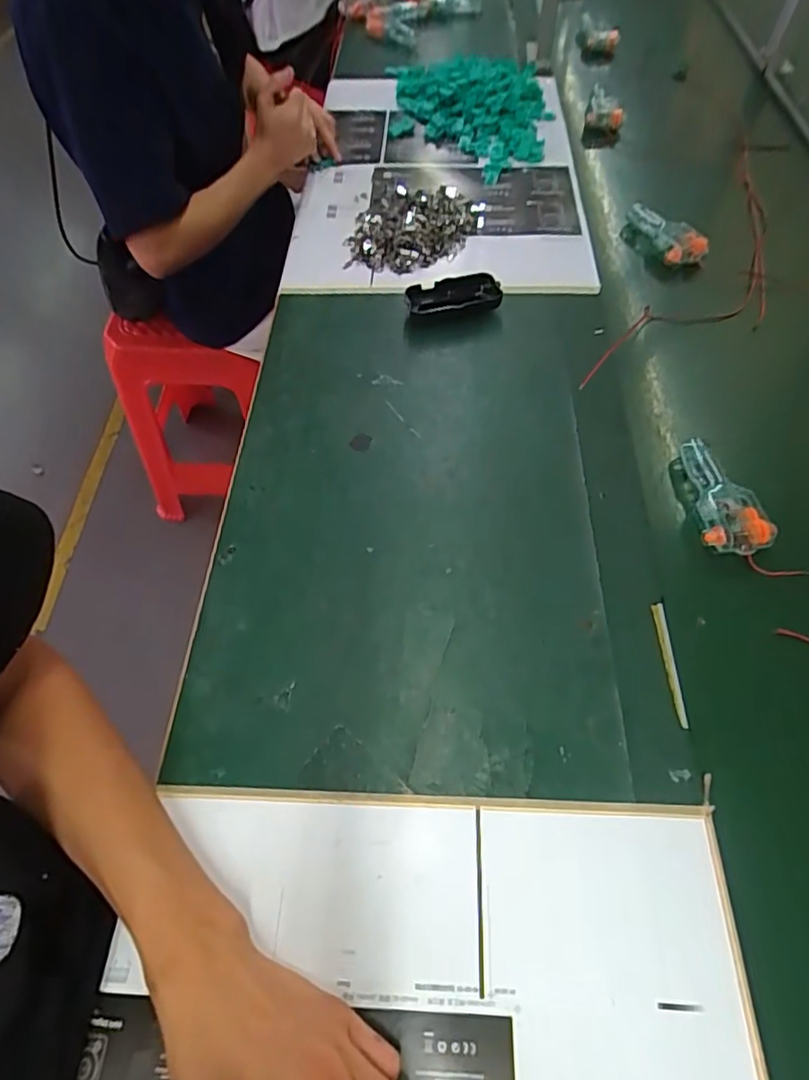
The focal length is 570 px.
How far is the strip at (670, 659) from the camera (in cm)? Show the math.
Edge pixels: (656, 603), (684, 730)
Real size: about 10.5 cm
Size in the image = sqrt((684 - 656)^2 + (730 - 603)^2) = 130 px
Depth = focal length * real size / size in the image = 570 * 10.5 / 130 = 46.0 cm
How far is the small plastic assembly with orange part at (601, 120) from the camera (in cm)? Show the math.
Edge pixels: (603, 88), (586, 147)
Real size: about 10.8 cm
Size in the image = sqrt((603 - 586)^2 + (147 - 88)^2) = 61 px
Depth = focal length * real size / size in the image = 570 * 10.8 / 61 = 100.9 cm
